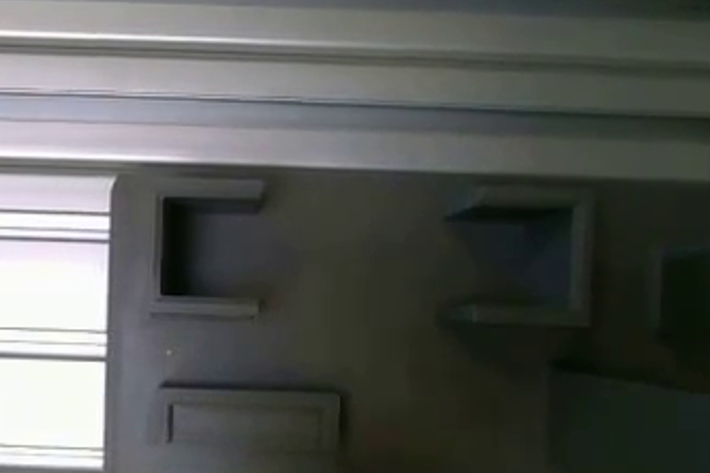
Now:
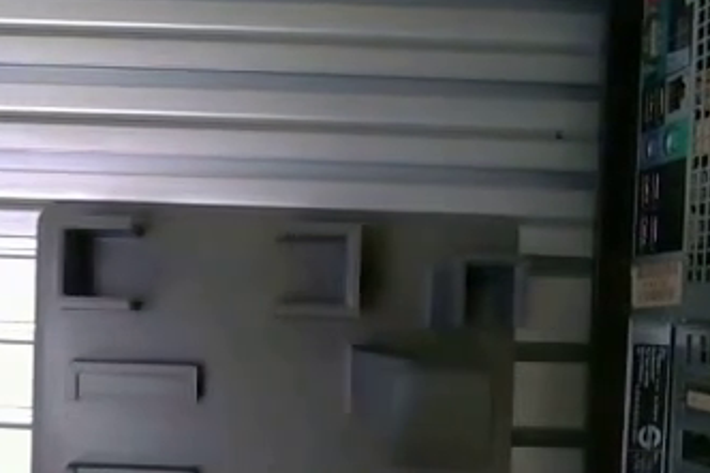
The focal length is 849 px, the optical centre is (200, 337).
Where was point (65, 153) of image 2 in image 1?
[149, 97]
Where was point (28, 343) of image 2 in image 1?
[98, 359]
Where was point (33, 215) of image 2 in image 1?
[105, 183]
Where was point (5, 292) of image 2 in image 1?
[65, 290]
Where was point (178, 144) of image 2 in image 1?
[305, 86]
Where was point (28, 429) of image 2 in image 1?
out of view
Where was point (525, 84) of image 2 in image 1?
out of view
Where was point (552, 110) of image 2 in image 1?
out of view
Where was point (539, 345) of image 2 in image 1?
out of view
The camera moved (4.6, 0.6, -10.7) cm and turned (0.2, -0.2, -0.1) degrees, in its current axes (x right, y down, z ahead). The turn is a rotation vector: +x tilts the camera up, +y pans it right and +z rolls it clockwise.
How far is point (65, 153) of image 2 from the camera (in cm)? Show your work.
Same point in image 1: (149, 97)
Lens distortion: small
Without the rotation = (149, 97) rotated by (-0.2, 0.2, 0.1) degrees = (152, 100)
Parallax in x = 152 - 65 = 87 px
Pixels from centre = 152 - 200 = -48 px
Depth = (focal length * move right - pixels from centre * move ahead) / parallax = (849 * 4.6 - (-48) * (-10.7)) / 87 = (3905.4 - 513.6) / 87 = 3391.8 / 87 = 39.0 cm
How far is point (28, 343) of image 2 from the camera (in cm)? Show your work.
Same point in image 1: (98, 359)
Lens distortion: small
Without the rotation = (98, 359) rotated by (-0.2, 0.2, 0.1) degrees = (101, 362)
Parallax in x = 101 - 28 = 73 px
Pixels from centre = 101 - 200 = -99 px
Depth = (focal length * move right - pixels from centre * move ahead) / parallax = (849 * 4.6 - (-99) * (-10.7)) / 73 = (3905.4 - 1059.3) / 73 = 2846.1 / 73 = 39.0 cm
